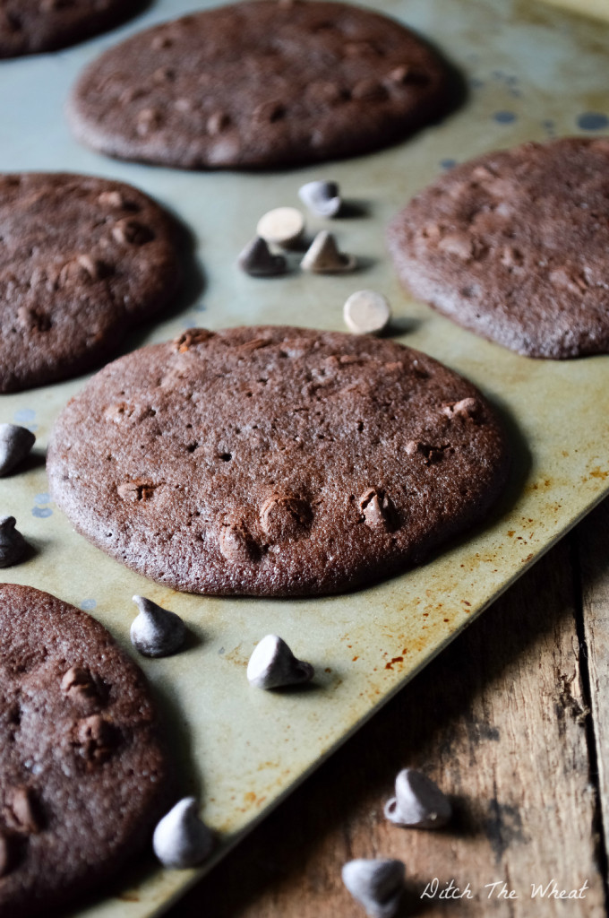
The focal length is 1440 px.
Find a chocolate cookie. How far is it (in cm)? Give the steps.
Pixel: (275, 459)
Edges: (47, 466), (502, 455)
Apparent size = √((502 - 47)² + (466 - 455)²) = 455 px
Actual size ≈ 7.3 cm
Distance = focal length × actual size / apparent size = 1440 × 7.3 / 455 = 23.1 cm
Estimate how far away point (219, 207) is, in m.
0.293
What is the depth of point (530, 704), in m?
0.210
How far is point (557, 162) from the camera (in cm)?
28.3
